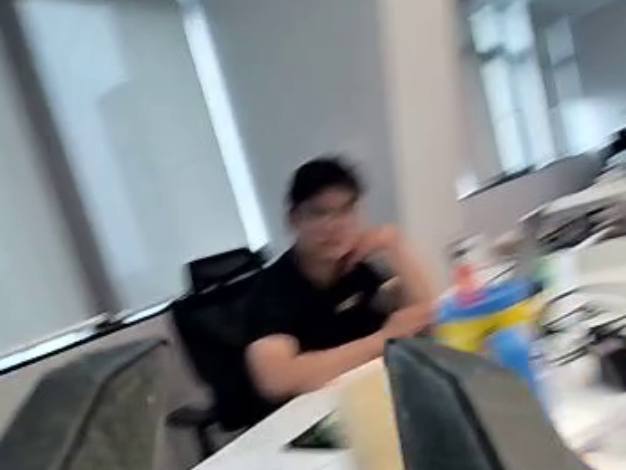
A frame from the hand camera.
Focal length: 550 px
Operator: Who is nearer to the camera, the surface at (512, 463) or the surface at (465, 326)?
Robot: the surface at (512, 463)
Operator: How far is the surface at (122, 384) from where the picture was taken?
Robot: around 2.8 inches
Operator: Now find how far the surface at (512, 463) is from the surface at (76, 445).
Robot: around 1.9 inches
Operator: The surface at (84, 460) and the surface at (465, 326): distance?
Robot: around 17.9 inches
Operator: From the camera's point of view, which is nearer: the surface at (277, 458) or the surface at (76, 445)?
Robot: the surface at (76, 445)
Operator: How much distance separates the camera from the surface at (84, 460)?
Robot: around 2.3 inches
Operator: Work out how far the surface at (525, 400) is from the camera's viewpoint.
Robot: around 2.7 inches
